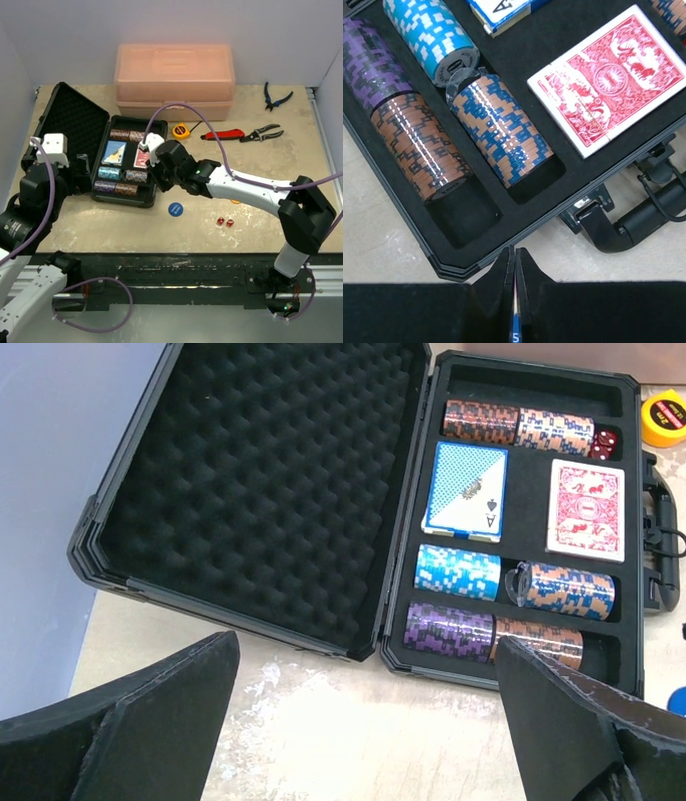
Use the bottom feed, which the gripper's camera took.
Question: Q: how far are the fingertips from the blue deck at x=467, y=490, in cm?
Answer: roughly 28.0 cm

